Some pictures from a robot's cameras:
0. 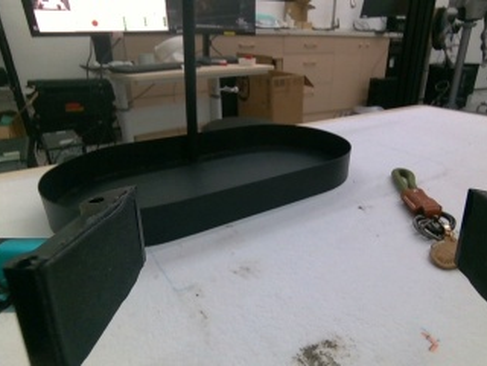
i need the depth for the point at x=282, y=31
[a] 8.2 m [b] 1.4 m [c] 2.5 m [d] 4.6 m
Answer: c
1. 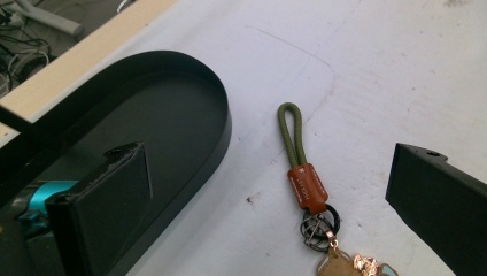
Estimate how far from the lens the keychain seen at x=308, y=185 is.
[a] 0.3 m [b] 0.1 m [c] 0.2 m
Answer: c
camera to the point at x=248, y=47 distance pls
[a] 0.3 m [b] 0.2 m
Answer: a
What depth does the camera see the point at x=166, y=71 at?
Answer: 0.3 m
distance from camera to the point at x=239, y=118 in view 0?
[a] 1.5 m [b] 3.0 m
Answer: a
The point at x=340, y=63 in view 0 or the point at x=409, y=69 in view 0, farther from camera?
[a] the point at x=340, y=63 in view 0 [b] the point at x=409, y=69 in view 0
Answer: a
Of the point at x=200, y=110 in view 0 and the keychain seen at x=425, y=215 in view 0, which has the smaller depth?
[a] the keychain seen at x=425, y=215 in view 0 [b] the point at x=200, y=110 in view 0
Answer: a
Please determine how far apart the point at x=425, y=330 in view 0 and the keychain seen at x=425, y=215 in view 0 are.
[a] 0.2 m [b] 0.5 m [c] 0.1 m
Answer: c
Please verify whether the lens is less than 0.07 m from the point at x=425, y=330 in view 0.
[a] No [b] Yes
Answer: a
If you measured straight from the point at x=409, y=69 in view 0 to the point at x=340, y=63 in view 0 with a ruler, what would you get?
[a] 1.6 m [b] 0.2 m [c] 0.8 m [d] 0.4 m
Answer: a
